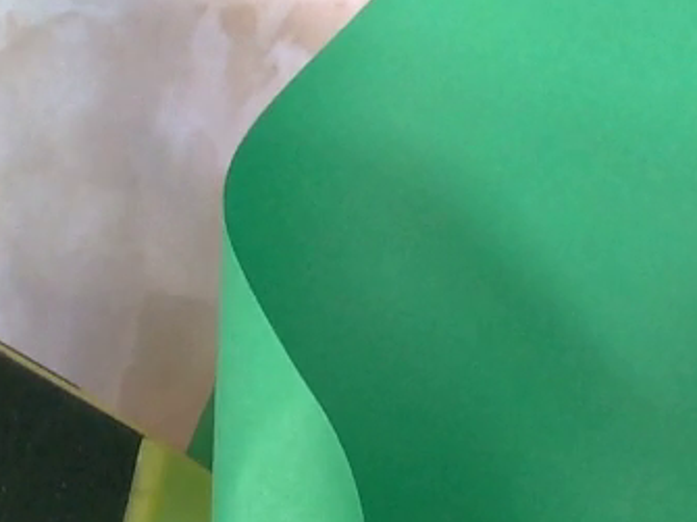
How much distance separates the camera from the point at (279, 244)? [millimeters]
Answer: 126 millimeters
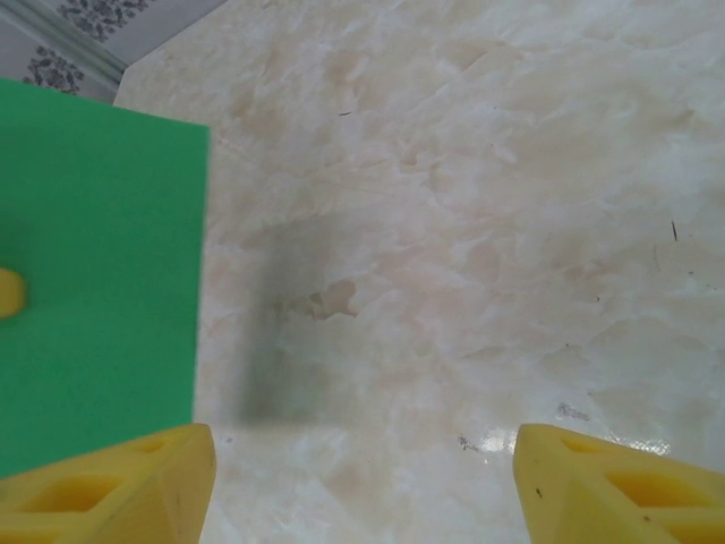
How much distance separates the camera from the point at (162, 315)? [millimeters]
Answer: 196 millimeters
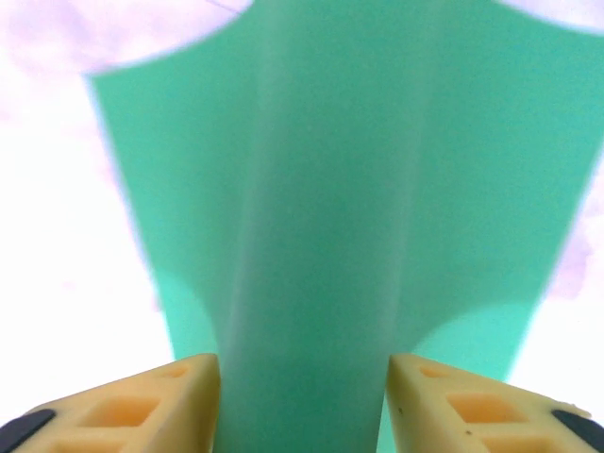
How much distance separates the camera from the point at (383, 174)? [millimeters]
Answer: 89 millimeters
